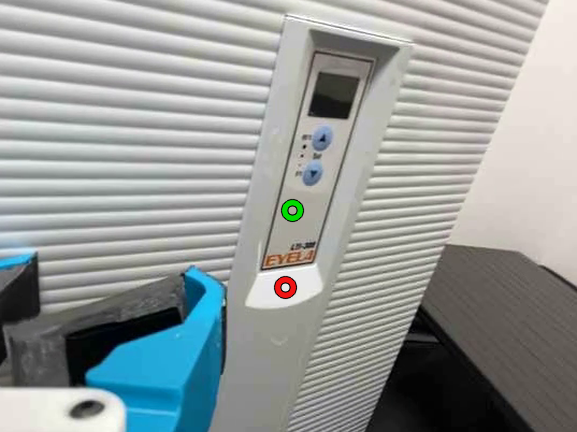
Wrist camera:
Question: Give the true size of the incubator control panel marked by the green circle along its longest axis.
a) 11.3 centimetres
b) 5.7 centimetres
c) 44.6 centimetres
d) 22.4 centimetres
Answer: a

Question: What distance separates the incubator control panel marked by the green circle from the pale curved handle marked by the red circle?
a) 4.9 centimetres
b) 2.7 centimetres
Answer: a

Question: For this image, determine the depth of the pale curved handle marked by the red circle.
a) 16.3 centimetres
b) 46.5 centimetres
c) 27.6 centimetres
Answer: c

